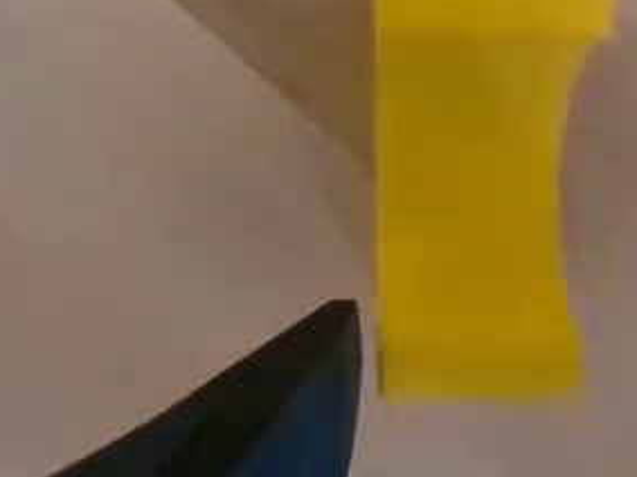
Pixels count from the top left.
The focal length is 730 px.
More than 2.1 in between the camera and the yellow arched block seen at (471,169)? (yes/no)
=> Yes.
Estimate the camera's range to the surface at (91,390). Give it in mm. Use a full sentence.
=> The surface at (91,390) is at a depth of 137 mm.
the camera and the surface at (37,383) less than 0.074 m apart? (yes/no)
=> No.
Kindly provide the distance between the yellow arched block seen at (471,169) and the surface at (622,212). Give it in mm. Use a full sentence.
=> The actual distance between the yellow arched block seen at (471,169) and the surface at (622,212) is close to 33 mm.
